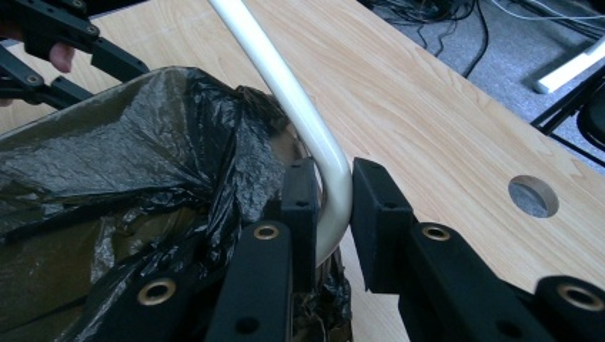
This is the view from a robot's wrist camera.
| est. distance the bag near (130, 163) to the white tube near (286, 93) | 12.8 centimetres |
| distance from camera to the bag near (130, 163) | 18.1 centimetres |
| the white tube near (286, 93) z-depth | 9.8 centimetres |
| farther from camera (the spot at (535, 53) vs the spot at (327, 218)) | the spot at (535, 53) |
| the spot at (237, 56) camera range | 41.7 centimetres |
